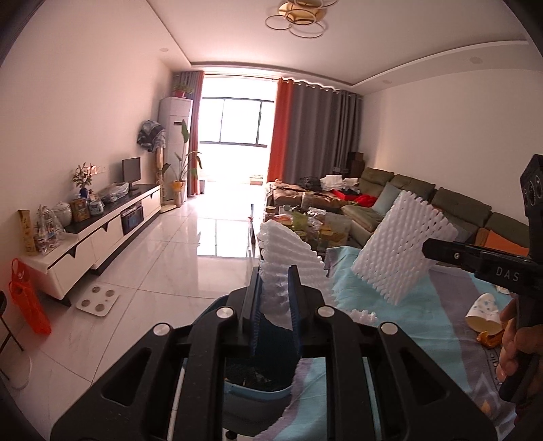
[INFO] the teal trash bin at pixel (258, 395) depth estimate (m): 0.19
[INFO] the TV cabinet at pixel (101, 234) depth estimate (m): 1.22
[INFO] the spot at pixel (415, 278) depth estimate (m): 0.18
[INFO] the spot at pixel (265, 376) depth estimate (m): 0.35
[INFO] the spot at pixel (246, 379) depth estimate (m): 0.34
